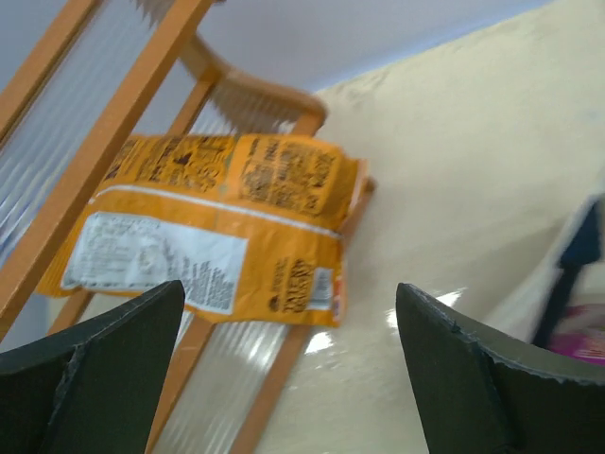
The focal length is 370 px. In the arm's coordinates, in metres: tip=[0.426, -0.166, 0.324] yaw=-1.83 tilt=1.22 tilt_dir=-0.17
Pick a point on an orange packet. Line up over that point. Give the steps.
Orange packet: pixel (217, 225)
Where the gripper would land: (353, 344)
Offset right in the image: about -0.091 m
Offset up in the image: about 0.081 m
Image right, in the arm's axes = (cos(yaw), sin(yaw)) = (cos(-1.83), sin(-1.83)) = (-0.256, -0.967)
Image up, in the arm's axes = (-sin(yaw), cos(yaw)) = (0.967, -0.256)
Move = offset right * image right + offset up * image up = -0.091 * (-0.256, -0.967) + 0.081 * (0.967, -0.256) = (0.102, 0.067) m
Target = tip + move = (0.426, -0.166) + (0.102, 0.067) = (0.528, -0.099) m
Length of the move = sqrt(0.102^2 + 0.067^2) = 0.122 m
Already lined up (within 0.02 m)? 0.122 >= 0.02, so no
